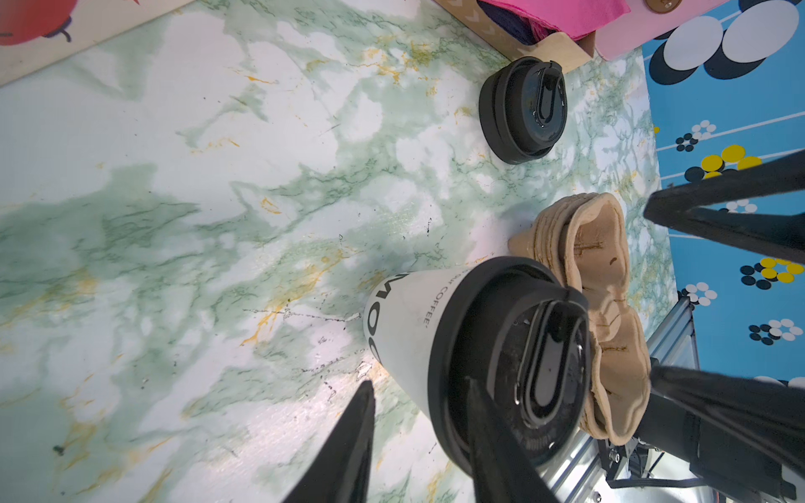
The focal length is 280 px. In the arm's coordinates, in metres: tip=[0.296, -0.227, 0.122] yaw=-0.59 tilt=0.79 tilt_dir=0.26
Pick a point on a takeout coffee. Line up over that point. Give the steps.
Takeout coffee: at (405, 332)
Where the gripper would land: (323, 329)
Offset right in the picture ~ 0.016 m
Offset up in the picture ~ 0.011 m
Picture right, in the arm's axes = (cos(yaw), sin(yaw)) = (cos(-0.59), sin(-0.59)) = (0.831, -0.556)
Picture up, in the arm's axes = (-sin(yaw), cos(yaw)) = (0.556, 0.831)
Move = offset right * picture right + offset up * picture up = 0.016 * (0.831, -0.556) + 0.011 * (0.556, 0.831) = (0.019, 0.000) m
New position = tip + move = (0.296, -0.227) + (0.019, 0.000) = (0.315, -0.227) m
Length of the move = sqrt(0.019**2 + 0.000**2) = 0.019 m
Lined up to begin with (within 0.02 m)? 0.019 < 0.02, so yes
